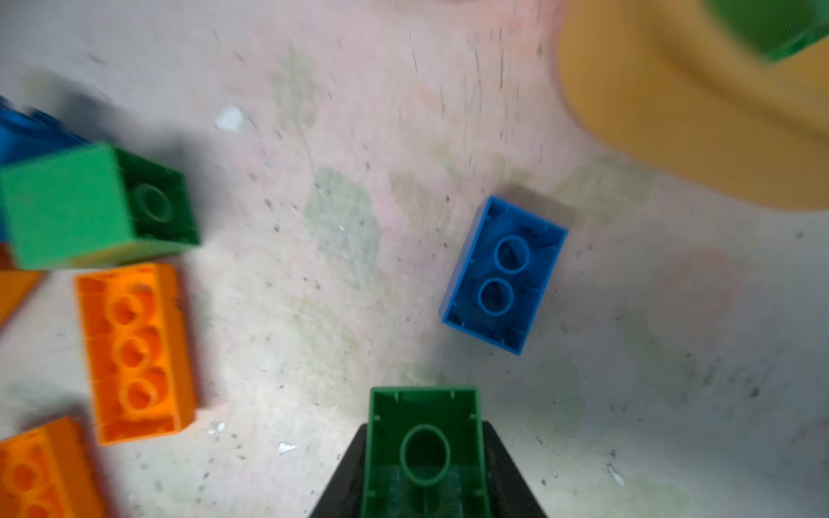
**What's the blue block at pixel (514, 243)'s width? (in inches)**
1.3 in

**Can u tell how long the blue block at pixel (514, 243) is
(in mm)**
51 mm

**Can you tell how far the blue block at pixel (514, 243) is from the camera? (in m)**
0.114 m

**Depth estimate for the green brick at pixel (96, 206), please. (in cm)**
9.8 cm

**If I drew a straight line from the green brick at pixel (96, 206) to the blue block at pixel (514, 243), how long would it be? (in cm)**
14.7 cm

